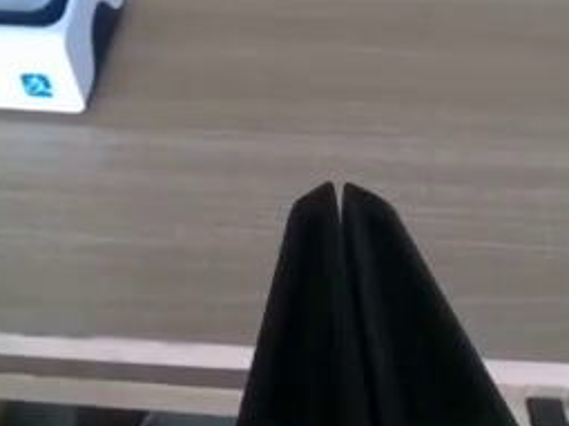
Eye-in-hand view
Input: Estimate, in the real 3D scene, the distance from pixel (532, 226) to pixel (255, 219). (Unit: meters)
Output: ~0.151 m
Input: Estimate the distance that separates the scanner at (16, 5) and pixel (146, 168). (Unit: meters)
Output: ~0.118 m
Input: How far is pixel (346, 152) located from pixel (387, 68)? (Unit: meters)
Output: ~0.074 m
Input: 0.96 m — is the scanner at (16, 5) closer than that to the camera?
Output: yes
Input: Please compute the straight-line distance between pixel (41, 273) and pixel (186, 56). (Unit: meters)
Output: ~0.173 m
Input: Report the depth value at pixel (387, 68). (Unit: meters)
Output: ~0.469 m
